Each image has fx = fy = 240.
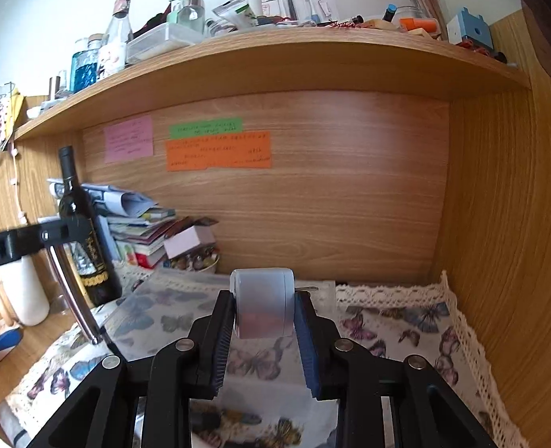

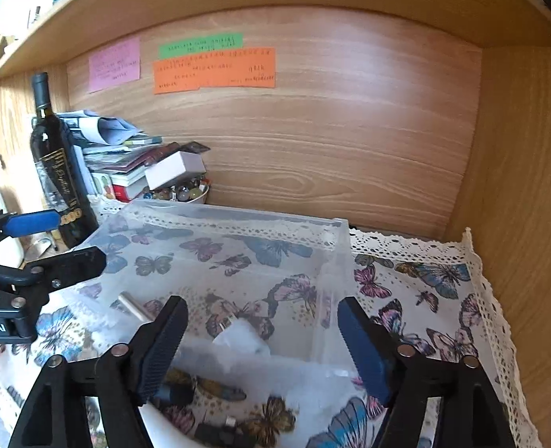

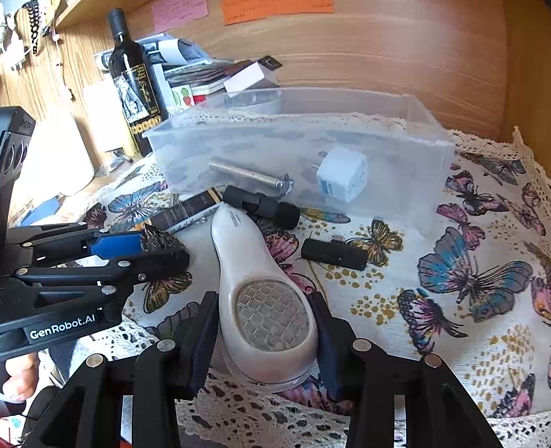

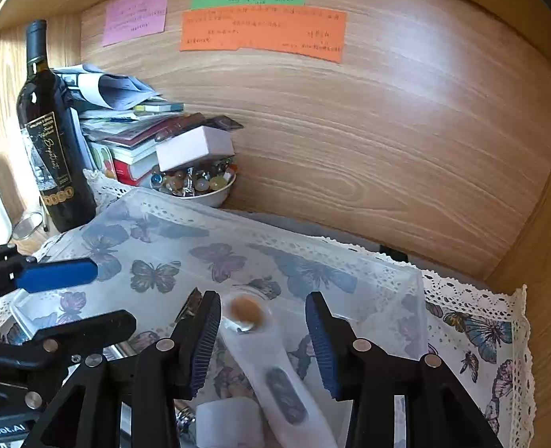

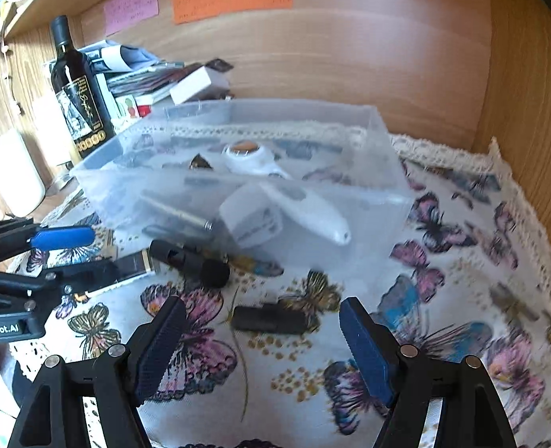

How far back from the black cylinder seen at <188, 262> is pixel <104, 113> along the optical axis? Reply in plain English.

The extra depth of pixel <104, 113> over the black cylinder seen at <188, 262> is 5.3 in.

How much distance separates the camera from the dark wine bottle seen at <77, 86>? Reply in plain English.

The depth of the dark wine bottle seen at <77, 86> is 8.6 in.

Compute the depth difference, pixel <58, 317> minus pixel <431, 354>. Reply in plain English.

The depth of pixel <58, 317> exceeds that of pixel <431, 354> by 0.8 in.

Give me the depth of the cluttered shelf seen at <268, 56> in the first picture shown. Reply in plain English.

The camera's distance to the cluttered shelf seen at <268, 56> in the first picture shown comes out to 7.3 in.

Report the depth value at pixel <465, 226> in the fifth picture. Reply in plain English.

The camera is separated from pixel <465, 226> in the fifth picture by 7.4 in.

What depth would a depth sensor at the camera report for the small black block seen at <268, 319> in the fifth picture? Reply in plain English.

The image puts the small black block seen at <268, 319> in the fifth picture at a depth of 5.4 in.

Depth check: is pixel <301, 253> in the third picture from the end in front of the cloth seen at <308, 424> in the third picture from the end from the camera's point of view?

No

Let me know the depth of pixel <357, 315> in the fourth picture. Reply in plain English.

Pixel <357, 315> in the fourth picture appears at a camera distance of 8.1 in.

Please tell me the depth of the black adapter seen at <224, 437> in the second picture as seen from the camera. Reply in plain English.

The distance between the lens and the black adapter seen at <224, 437> in the second picture is 4.8 in.

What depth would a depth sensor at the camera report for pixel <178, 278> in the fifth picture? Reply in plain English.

Pixel <178, 278> in the fifth picture has a depth from the camera of 6.5 in.

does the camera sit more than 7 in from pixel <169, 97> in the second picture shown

Yes

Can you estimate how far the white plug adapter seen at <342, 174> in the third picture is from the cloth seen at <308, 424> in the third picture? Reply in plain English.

Taking depth into account, the cloth seen at <308, 424> in the third picture and the white plug adapter seen at <342, 174> in the third picture are 6.0 in apart.

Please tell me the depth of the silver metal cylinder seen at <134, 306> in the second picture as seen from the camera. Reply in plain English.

The depth of the silver metal cylinder seen at <134, 306> in the second picture is 8.4 in.

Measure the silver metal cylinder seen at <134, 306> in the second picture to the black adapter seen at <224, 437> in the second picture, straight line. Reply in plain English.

Measured point to point, the silver metal cylinder seen at <134, 306> in the second picture and the black adapter seen at <224, 437> in the second picture are 6.2 in apart.

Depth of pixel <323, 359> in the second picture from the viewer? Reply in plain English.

Pixel <323, 359> in the second picture lies at roughly 7.3 in from the camera.

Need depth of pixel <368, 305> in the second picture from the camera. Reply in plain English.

Pixel <368, 305> in the second picture has a depth from the camera of 9.4 in.

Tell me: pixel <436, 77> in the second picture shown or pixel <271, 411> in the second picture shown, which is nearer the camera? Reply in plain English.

Weighing pixel <436, 77> in the second picture shown against pixel <271, 411> in the second picture shown for camera distance, the nearer is pixel <271, 411> in the second picture shown.

